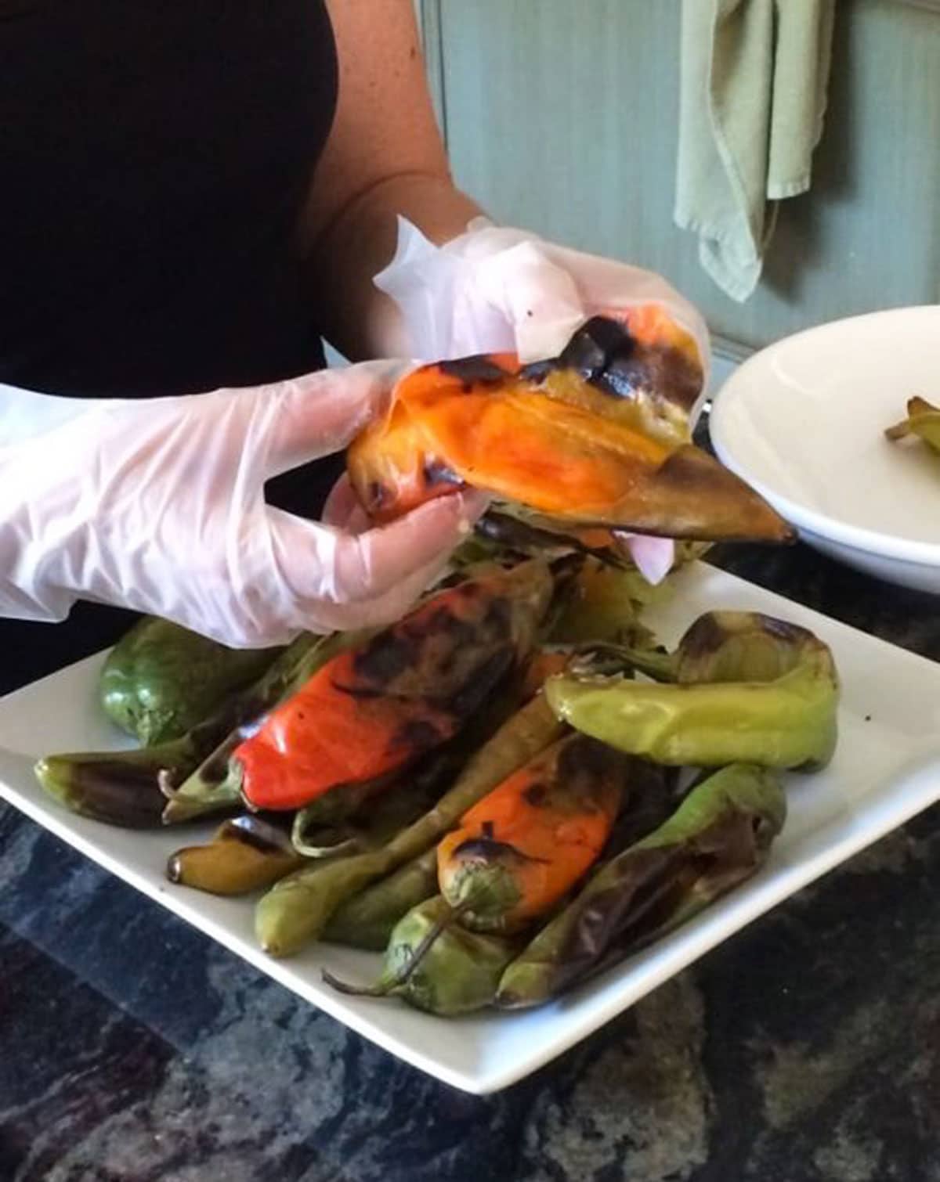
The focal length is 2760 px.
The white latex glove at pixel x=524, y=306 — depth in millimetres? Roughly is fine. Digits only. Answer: 1016
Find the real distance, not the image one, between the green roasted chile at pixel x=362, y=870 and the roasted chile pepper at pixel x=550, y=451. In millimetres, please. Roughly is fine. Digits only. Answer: 153
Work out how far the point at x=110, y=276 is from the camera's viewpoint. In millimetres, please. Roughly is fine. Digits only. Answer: 1096
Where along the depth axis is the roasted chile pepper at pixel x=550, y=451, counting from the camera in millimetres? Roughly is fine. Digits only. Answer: 917
